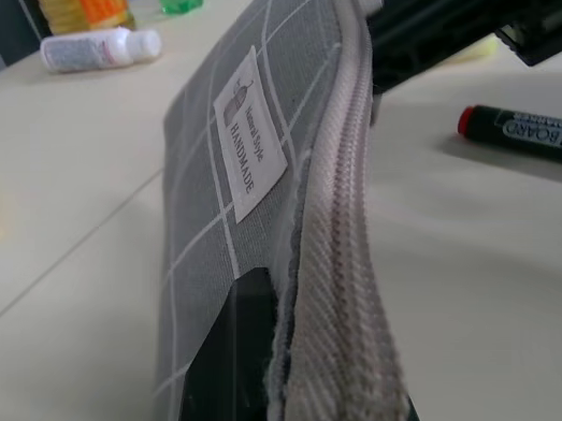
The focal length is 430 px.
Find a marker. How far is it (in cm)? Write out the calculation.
Location: (541, 135)
Edges: (517, 150), (526, 113)
Size in the image = √((526 − 517)² + (150 − 113)²) = 38 px
True size ≈ 1.8 cm
Depth = focal length × true size / size in the image = 430 × 1.8 / 38 = 20.4 cm
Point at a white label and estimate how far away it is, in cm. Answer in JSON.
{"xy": [251, 149], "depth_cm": 12.2}
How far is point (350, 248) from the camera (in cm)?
6.5
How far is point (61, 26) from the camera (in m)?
0.501
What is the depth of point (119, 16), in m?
0.510
